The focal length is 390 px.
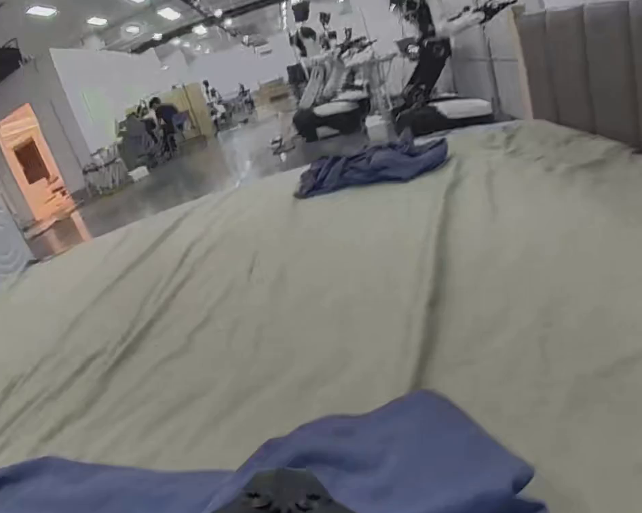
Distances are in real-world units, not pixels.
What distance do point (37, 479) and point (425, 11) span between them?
2.896m

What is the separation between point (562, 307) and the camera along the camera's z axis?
347mm

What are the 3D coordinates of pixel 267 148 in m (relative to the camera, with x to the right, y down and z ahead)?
(-0.657, -1.383, 4.763)

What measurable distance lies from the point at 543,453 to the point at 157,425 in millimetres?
334

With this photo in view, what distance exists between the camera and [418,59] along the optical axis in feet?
8.052

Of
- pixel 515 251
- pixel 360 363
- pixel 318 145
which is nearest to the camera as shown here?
pixel 360 363

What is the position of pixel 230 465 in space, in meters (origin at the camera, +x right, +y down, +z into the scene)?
(-0.070, 0.164, 0.268)

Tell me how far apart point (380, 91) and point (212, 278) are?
3909mm

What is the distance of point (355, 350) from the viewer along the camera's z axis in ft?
1.189

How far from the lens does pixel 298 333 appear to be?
40.6 cm

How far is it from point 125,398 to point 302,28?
4.176 meters

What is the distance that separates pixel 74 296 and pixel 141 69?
799.6 centimetres

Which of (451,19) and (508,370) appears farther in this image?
(451,19)

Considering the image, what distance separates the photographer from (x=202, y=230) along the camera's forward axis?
2.748ft

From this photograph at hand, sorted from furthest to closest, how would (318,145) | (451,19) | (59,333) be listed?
(318,145) > (451,19) > (59,333)

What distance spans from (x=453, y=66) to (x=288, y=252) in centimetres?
411.6

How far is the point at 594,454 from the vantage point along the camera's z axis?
0.202 meters

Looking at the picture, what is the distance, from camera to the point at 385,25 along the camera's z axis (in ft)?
17.787

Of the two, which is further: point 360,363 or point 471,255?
point 471,255

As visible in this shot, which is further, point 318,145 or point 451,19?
point 318,145

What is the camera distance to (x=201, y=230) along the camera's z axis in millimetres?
837

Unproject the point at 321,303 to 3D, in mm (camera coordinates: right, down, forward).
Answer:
(1, 56, 451)

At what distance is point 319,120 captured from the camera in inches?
158.34
